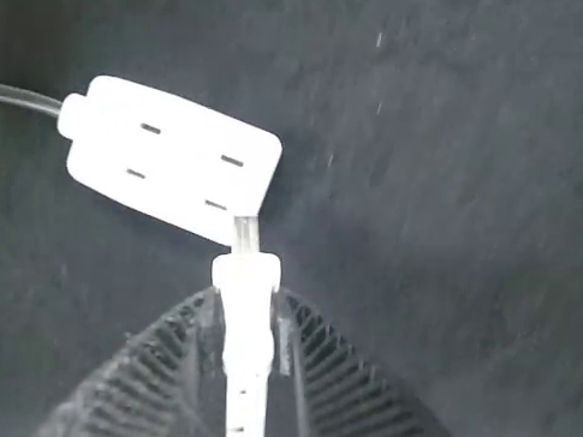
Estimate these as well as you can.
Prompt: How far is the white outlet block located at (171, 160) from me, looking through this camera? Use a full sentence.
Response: In camera coordinates, the white outlet block located at (171, 160) has a depth of 6 in.

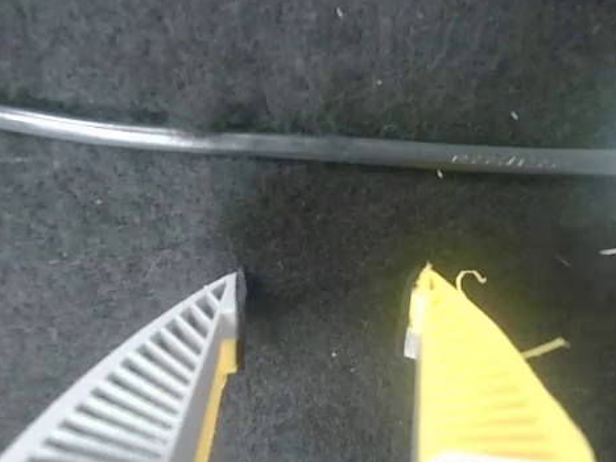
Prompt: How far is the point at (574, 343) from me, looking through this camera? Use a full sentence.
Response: In camera coordinates, the point at (574, 343) has a depth of 5 in.

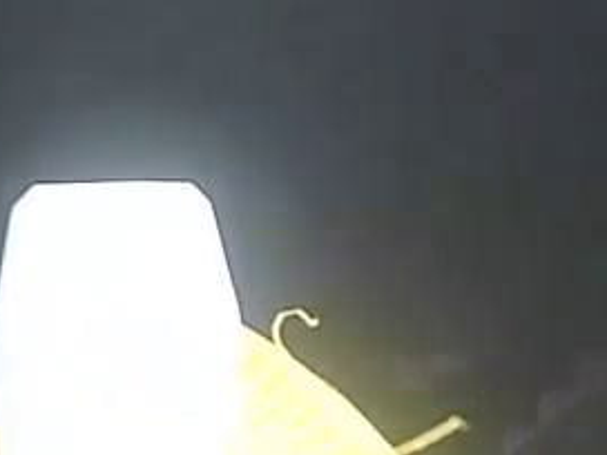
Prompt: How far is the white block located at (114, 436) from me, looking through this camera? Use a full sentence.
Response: In camera coordinates, the white block located at (114, 436) has a depth of 4 in.

